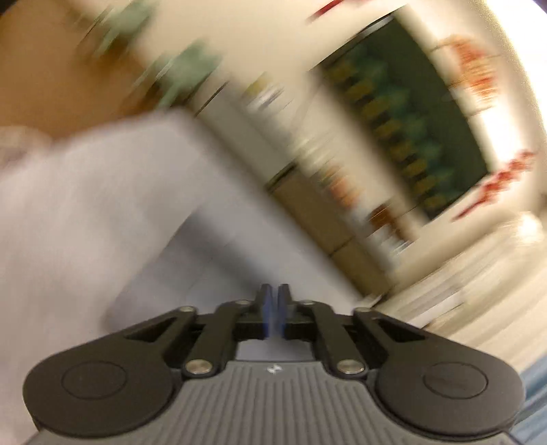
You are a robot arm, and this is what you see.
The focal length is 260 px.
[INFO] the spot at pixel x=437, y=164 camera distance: 4.9 feet
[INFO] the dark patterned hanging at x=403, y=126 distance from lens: 4.6 feet
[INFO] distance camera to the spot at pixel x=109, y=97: 3.4 feet
